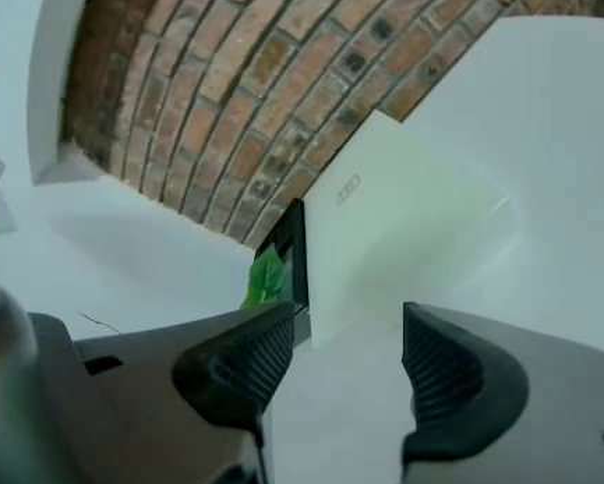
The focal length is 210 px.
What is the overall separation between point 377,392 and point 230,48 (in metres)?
0.573

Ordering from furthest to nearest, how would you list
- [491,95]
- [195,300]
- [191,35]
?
[195,300] > [191,35] > [491,95]

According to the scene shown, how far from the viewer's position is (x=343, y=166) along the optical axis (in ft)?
1.250

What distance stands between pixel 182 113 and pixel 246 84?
0.502 feet

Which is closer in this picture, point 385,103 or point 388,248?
point 388,248

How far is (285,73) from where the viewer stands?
1.024ft

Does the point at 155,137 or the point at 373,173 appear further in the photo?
the point at 155,137

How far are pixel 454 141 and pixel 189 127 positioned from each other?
50.1 cm

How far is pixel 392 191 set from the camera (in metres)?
0.251

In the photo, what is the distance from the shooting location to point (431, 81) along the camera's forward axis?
0.290 metres

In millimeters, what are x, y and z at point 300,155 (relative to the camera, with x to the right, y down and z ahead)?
(-7, -182, 425)

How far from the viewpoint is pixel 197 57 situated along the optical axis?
294 millimetres

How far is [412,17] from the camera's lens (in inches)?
8.36

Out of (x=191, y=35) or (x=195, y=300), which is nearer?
(x=191, y=35)

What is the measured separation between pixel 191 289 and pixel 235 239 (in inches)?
7.04

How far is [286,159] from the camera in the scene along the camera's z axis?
17.02 inches

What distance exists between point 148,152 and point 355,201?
1.590 feet

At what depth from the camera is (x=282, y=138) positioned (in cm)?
40.1

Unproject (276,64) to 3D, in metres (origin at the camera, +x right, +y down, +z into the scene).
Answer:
(-0.059, -0.313, 0.302)

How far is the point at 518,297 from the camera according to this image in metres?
0.130

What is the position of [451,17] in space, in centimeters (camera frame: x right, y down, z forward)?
(26.6, -41.8, 19.3)

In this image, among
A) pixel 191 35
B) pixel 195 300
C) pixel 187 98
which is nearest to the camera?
pixel 191 35

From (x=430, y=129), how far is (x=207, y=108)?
43.0cm
